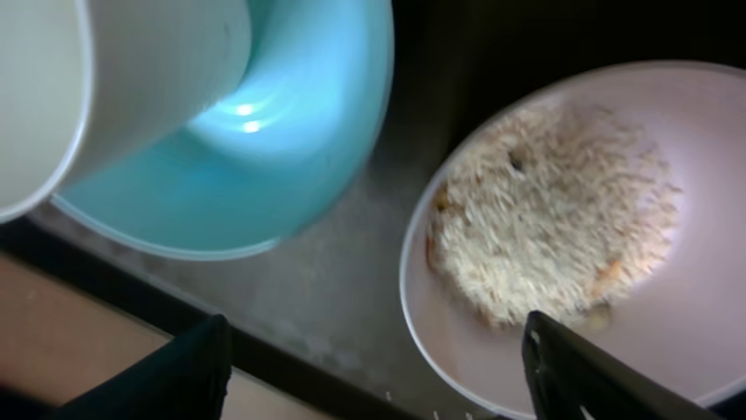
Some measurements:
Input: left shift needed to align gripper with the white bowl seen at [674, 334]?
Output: nope
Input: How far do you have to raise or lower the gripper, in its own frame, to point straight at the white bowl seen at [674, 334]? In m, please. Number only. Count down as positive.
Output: 0.037
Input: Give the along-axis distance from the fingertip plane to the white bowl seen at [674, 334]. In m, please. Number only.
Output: 0.044
